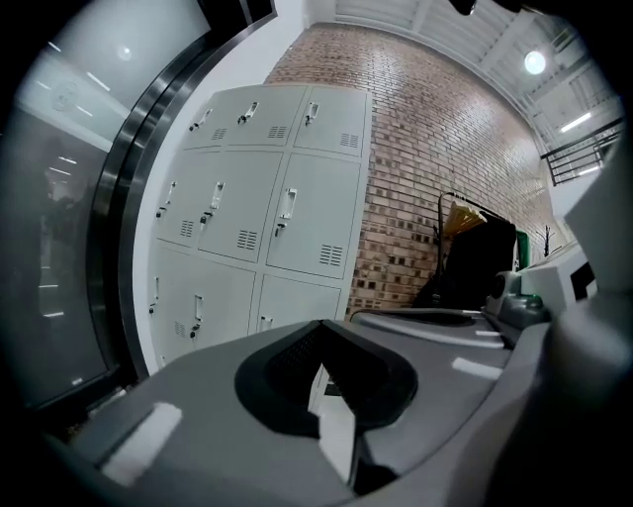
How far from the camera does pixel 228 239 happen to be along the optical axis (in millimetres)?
483

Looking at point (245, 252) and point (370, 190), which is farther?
point (370, 190)

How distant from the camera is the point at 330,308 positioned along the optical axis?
471 millimetres

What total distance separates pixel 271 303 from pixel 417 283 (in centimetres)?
92.8

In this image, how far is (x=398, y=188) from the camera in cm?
90.3

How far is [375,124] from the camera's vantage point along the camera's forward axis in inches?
36.12

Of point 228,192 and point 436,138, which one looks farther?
point 436,138

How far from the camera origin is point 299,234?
1.579 feet

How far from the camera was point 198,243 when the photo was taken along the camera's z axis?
48.4 cm

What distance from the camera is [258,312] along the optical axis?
474 mm

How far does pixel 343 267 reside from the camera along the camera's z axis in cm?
47.6

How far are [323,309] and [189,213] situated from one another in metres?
0.643

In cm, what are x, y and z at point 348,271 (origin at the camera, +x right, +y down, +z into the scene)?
(10.1, 6.6, 47.5)

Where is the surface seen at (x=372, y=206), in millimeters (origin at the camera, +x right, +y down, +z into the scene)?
(351, -289, 902)

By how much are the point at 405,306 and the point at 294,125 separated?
1175mm

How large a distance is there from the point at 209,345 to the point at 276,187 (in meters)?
0.675
